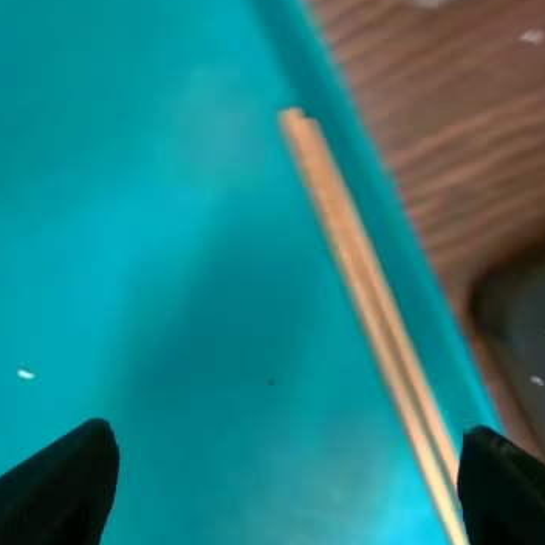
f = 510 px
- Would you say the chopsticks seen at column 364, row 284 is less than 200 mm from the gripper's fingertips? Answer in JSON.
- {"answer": true}
